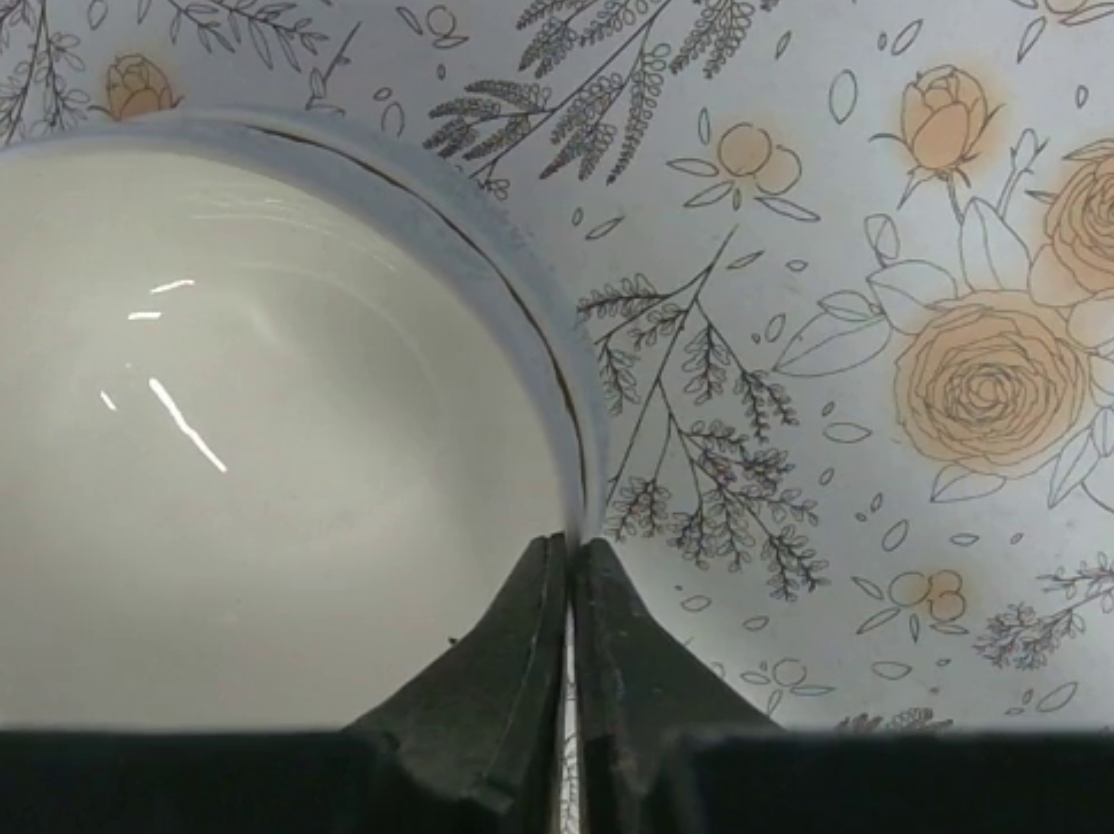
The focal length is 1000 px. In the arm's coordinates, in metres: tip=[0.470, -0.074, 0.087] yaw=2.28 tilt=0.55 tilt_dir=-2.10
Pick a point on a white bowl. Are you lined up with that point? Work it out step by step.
White bowl: at (198, 446)
Going straight down, the gripper lands at: (645, 391)
Offset right in the image: about -0.076 m
Offset up in the image: about 0.003 m
Image right, in the arm's axes = (cos(yaw), sin(yaw)) = (cos(2.28), sin(2.28)) = (-0.651, 0.759)
Image up, in the arm's axes = (-sin(yaw), cos(yaw)) = (-0.759, -0.651)
Move = offset right * image right + offset up * image up = -0.076 * (-0.651, 0.759) + 0.003 * (-0.759, -0.651) = (0.047, -0.060) m
New position = tip + move = (0.470, -0.074) + (0.047, -0.060) = (0.517, -0.134) m
Distance to move = sqrt(0.047^2 + (-0.060)^2) = 0.076 m
Lined up (within 0.02 m)? 0.076 >= 0.02, so no
